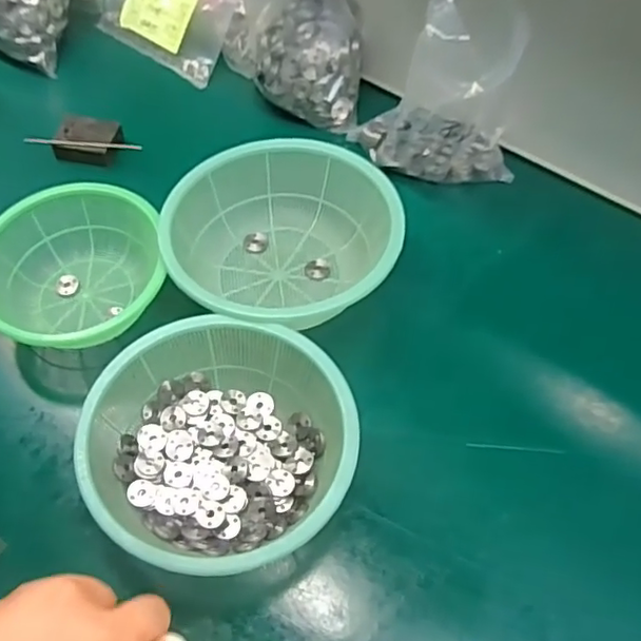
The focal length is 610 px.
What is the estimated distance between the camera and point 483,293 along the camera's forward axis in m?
0.556

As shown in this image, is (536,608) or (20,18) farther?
(20,18)

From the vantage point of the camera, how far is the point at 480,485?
0.451 meters

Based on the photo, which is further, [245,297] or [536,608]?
[245,297]

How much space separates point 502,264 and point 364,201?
129 mm

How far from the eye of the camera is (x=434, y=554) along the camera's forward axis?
1.366ft

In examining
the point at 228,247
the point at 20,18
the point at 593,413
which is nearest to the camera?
the point at 593,413

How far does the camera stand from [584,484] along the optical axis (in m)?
0.453

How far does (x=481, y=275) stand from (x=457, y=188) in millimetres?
102

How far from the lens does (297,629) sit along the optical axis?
0.380 meters

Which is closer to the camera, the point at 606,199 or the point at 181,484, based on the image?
the point at 181,484

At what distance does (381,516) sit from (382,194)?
0.847 ft

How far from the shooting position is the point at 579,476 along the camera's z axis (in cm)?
45.8

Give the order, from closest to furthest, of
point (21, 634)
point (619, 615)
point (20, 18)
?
point (21, 634) < point (619, 615) < point (20, 18)

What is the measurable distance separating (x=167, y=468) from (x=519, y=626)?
0.260 metres

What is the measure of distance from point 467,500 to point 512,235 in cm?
24.9

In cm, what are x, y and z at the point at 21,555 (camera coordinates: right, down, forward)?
(-22.9, 17.9, 41.5)

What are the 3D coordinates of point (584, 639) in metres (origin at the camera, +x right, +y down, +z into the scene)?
(0.164, 0.204, 0.387)

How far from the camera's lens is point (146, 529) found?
0.397m

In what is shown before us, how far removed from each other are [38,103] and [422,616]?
68.8 centimetres

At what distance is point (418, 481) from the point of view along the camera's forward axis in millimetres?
450

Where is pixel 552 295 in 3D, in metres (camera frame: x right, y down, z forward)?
(0.183, -0.012, 0.555)

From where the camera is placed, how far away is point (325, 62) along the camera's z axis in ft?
2.094
